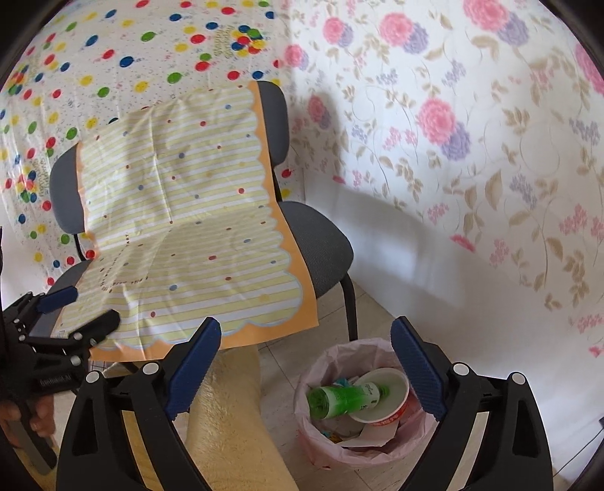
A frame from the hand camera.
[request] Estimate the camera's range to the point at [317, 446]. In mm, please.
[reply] 301
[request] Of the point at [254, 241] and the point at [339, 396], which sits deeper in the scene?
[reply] point at [254, 241]
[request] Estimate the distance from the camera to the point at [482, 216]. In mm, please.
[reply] 397
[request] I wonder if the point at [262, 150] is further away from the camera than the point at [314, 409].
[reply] Yes
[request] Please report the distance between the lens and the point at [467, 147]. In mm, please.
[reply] 365
